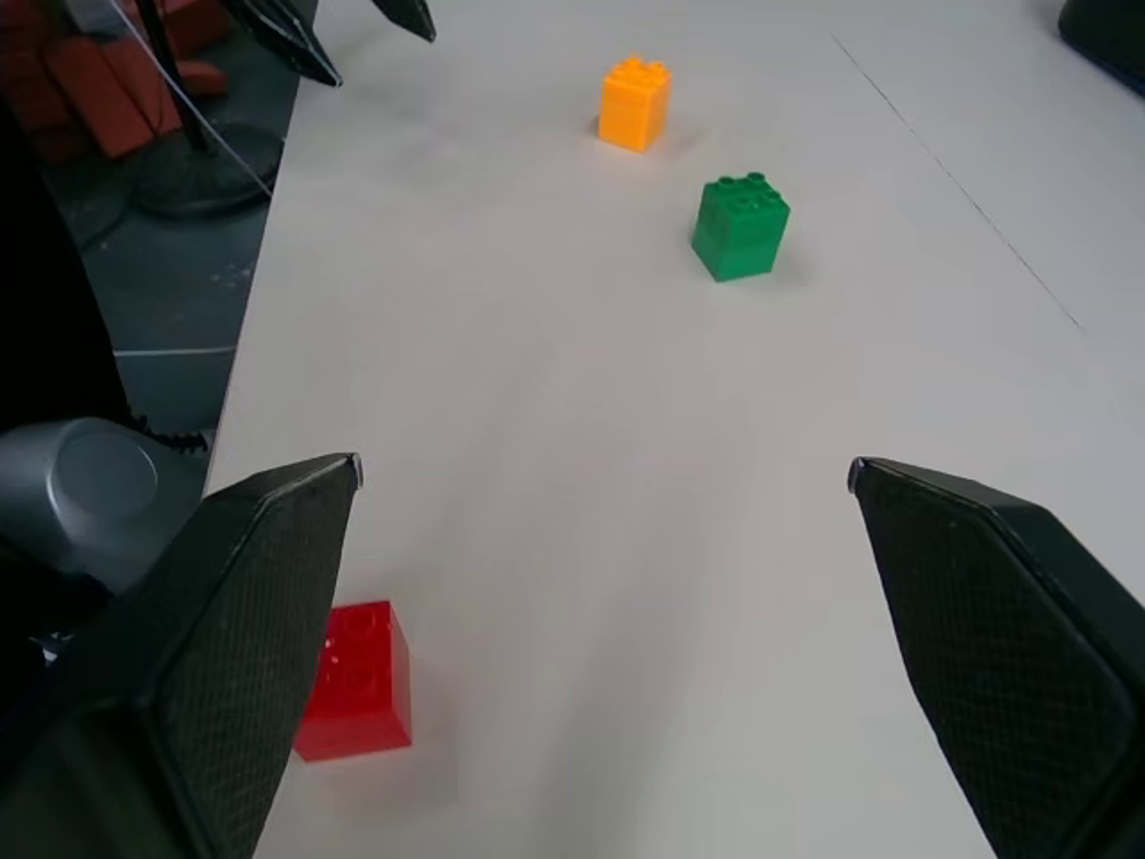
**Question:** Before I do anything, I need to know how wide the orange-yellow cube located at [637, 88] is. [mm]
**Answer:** Around 40 millimeters across.

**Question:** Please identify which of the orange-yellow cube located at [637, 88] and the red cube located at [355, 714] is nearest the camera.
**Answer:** That would be the red cube.

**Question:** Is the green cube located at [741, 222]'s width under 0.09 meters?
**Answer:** Yes

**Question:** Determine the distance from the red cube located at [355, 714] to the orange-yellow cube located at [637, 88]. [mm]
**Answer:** That's roughly 351 millimeters.

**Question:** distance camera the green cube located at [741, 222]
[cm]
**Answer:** 31.8 centimeters.

